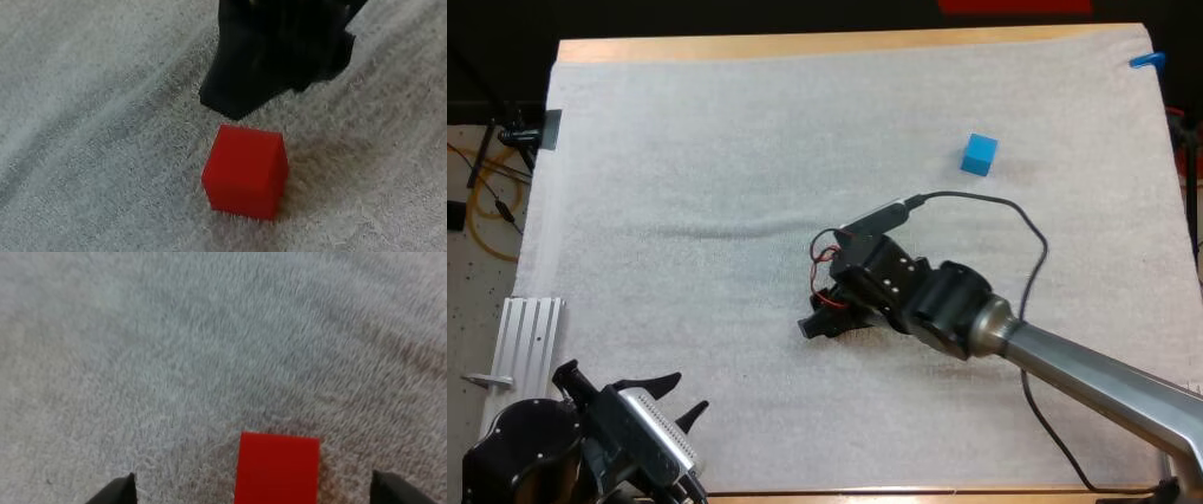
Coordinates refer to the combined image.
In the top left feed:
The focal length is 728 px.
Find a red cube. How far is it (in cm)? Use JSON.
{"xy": [245, 172], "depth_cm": 41.2}
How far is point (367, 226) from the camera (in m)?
0.427
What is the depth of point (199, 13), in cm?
53.3
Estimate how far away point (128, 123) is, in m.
0.495
